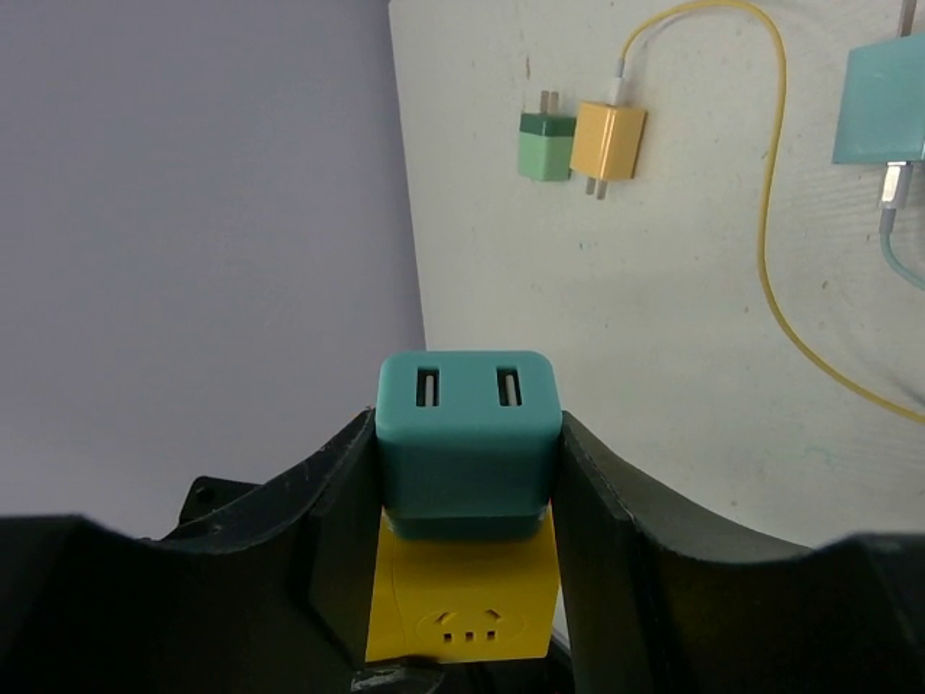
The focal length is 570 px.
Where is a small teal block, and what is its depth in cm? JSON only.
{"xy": [467, 461], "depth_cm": 12.1}
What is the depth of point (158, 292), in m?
0.650
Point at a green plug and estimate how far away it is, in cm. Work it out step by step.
Position in the image: (547, 133)
Edge pixels: (541, 180), (551, 93)
Size in the image = sqrt((551 - 541)^2 + (180 - 93)^2) = 88 px
Physical size: about 6.4 cm
Depth = focal length * physical size / size in the image = 570 * 6.4 / 88 = 41.5 cm
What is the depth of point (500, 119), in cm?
49.9
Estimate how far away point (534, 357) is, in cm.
13.4
